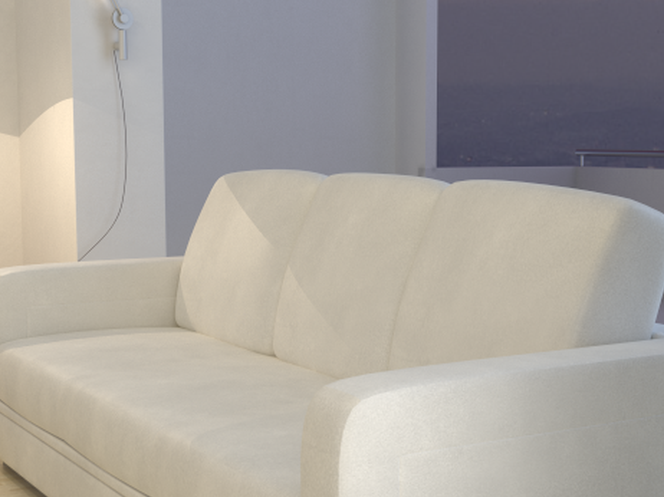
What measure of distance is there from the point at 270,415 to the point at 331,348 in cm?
47

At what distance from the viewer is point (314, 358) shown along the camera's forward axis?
10.2 ft

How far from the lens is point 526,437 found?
2.09m

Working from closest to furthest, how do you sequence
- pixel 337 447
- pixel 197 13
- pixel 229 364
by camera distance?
pixel 337 447 < pixel 229 364 < pixel 197 13

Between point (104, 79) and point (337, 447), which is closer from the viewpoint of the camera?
point (337, 447)

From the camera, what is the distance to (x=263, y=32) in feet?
23.5

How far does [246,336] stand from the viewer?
11.4 feet

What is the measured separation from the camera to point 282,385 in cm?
291

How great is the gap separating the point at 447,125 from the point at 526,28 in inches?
41.0

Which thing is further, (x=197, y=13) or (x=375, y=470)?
(x=197, y=13)

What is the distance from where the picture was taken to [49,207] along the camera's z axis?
199 inches

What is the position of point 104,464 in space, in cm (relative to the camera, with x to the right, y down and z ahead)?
(-50, 48, 284)

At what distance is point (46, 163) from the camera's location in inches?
199

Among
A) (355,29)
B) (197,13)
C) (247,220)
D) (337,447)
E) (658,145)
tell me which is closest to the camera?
(337,447)

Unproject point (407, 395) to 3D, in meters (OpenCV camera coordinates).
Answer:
(0.12, 0.23, 1.97)

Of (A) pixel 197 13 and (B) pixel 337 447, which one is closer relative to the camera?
(B) pixel 337 447

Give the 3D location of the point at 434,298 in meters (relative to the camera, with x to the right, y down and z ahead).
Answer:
(0.22, 0.11, 2.72)

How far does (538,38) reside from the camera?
1046cm

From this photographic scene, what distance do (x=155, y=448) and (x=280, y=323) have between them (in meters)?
0.78

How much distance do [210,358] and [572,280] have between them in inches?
49.1

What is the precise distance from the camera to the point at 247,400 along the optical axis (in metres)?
2.78

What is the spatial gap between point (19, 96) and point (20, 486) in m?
2.25

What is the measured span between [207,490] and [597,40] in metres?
8.58
